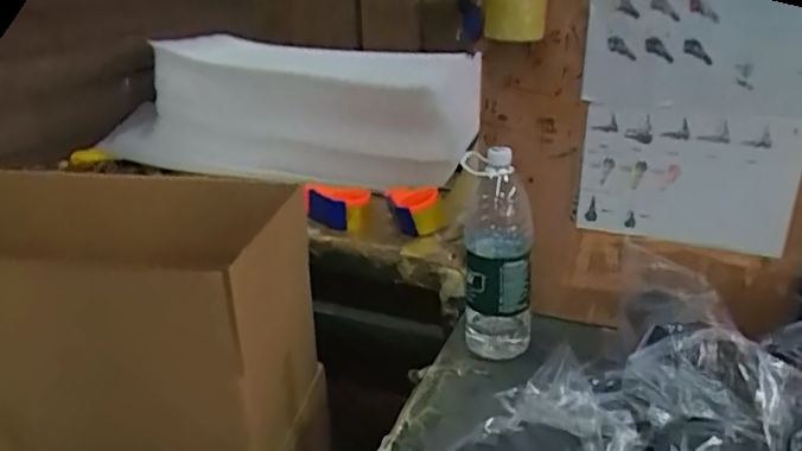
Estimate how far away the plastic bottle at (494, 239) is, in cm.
100.9
